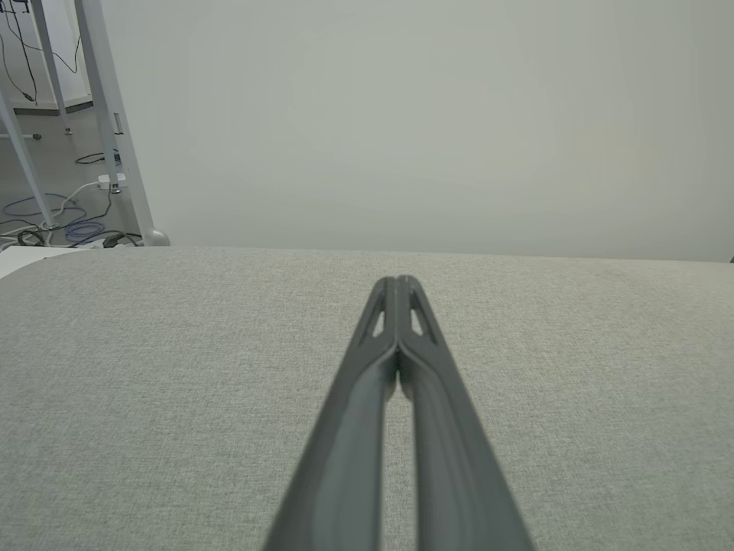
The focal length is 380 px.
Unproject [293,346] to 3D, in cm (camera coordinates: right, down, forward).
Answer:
(-6.1, 5.8, 31.2)

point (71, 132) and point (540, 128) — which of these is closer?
point (540, 128)

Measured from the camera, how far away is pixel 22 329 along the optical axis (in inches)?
12.88

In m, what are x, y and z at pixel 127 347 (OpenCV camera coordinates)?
(-0.195, 0.058, 0.308)

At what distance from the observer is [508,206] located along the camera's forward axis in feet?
2.171

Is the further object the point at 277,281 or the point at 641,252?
the point at 641,252

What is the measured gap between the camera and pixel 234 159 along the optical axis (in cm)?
64.6

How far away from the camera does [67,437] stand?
0.241 metres

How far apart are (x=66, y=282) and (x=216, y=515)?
1.057 feet

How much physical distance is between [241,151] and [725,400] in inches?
27.36

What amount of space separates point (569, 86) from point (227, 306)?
1.905 feet

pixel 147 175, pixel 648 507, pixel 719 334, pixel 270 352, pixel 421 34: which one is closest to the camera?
pixel 648 507

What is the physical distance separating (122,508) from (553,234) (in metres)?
0.715

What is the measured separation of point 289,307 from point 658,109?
64.8 cm

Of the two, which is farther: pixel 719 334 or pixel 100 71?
pixel 100 71

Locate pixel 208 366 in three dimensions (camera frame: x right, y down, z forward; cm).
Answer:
(-12.2, 6.9, 29.2)

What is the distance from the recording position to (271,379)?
0.283 meters

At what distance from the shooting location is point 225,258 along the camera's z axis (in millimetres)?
441

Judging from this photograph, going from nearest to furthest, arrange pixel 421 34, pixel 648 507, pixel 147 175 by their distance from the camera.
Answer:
pixel 648 507, pixel 421 34, pixel 147 175

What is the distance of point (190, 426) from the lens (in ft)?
0.821

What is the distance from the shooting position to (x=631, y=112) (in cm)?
56.0

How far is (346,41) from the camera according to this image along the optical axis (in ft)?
1.749

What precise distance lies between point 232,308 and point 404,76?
43.2cm
